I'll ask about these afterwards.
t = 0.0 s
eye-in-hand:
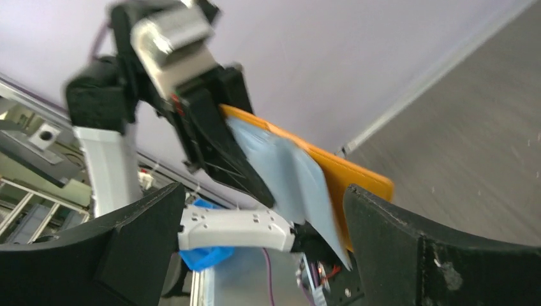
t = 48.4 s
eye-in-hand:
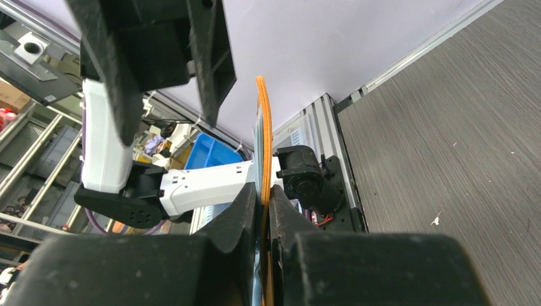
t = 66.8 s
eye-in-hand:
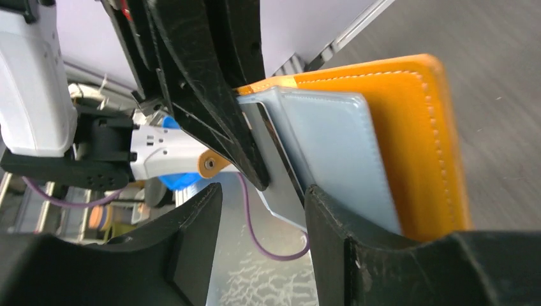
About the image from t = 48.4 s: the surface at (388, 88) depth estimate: 22 inches.
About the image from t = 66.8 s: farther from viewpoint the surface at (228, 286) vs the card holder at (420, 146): The surface at (228, 286).
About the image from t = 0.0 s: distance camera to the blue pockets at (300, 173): 8 inches.
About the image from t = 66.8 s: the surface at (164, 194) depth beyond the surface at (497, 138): 46 inches.
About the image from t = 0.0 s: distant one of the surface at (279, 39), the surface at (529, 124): The surface at (279, 39).
